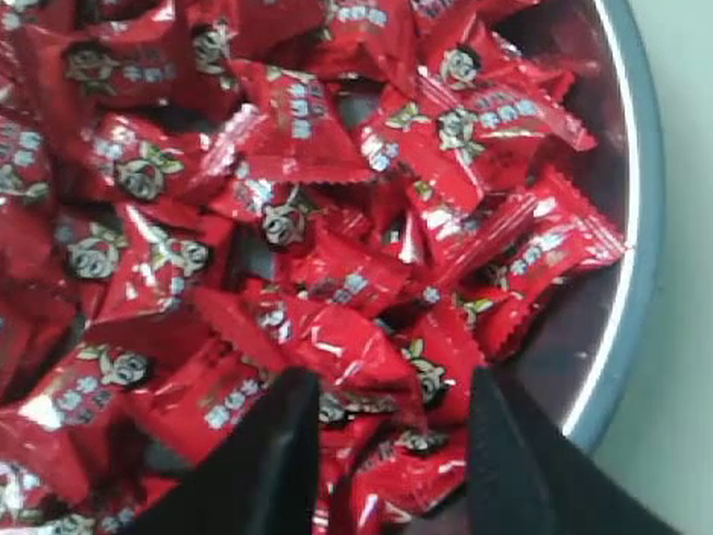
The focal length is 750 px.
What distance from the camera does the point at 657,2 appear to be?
0.708 feet

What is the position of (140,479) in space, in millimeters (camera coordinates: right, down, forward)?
(-50, 49, 182)

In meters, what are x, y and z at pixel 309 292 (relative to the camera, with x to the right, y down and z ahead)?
(-0.011, 0.006, 0.173)

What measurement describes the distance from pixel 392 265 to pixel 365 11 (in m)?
0.07

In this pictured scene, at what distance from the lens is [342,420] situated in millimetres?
171

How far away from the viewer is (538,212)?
17.5cm

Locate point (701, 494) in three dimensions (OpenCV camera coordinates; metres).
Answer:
(0.090, 0.059, 0.197)

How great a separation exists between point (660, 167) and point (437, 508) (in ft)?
0.30

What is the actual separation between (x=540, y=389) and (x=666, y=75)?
0.10 metres

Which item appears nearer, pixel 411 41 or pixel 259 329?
pixel 259 329

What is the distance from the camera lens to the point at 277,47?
193 millimetres

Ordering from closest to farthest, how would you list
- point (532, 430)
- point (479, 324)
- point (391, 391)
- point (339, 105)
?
point (532, 430), point (391, 391), point (479, 324), point (339, 105)

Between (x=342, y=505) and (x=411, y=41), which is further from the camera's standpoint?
(x=411, y=41)

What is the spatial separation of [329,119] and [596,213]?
0.07 meters

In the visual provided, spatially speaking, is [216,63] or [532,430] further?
[216,63]

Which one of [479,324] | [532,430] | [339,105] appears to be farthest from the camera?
[339,105]

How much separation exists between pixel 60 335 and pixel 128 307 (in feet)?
0.09

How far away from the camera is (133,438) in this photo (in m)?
0.18

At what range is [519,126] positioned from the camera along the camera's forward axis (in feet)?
0.56

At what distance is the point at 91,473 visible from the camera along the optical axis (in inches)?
6.78

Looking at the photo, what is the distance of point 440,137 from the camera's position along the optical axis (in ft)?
0.57

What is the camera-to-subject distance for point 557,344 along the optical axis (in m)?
0.18

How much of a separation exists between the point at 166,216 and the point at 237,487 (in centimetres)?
10.8
